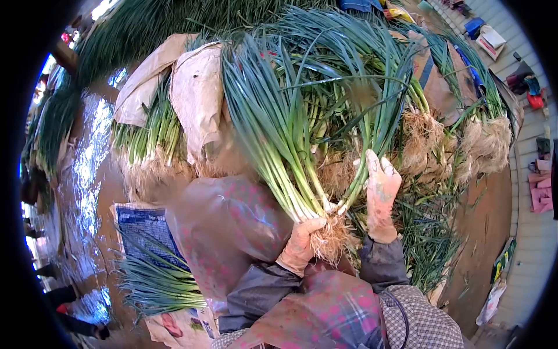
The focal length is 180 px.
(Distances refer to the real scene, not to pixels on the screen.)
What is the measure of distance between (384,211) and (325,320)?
20.5 cm

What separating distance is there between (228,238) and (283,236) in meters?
0.115

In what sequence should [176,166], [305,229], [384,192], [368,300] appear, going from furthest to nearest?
[176,166]
[305,229]
[384,192]
[368,300]

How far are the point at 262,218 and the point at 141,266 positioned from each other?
0.870m

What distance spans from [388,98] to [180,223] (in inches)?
18.07

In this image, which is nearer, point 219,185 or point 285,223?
point 219,185

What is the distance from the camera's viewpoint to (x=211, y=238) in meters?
0.295

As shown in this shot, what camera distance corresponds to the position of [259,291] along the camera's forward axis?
0.305 metres

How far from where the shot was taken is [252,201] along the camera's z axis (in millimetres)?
356

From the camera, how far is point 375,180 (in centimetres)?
28.9

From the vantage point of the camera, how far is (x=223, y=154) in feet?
1.675

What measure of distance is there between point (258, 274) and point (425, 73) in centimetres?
82.2

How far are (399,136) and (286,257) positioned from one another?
0.460 metres

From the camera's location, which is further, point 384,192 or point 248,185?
point 248,185

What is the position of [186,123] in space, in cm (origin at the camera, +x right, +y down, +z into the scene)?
(-34.9, -18.8, 49.1)

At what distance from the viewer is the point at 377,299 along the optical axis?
203 mm

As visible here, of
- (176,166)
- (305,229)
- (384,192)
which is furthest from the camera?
(176,166)

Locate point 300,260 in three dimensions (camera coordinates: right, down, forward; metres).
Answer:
(0.016, 0.161, 0.338)

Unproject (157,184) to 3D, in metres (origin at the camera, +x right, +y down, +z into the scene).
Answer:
(-0.536, 0.014, 0.564)

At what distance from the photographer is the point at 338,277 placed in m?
0.297

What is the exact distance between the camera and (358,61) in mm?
350

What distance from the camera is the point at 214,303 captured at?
33.3cm

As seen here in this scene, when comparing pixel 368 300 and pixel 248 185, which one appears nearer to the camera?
pixel 368 300
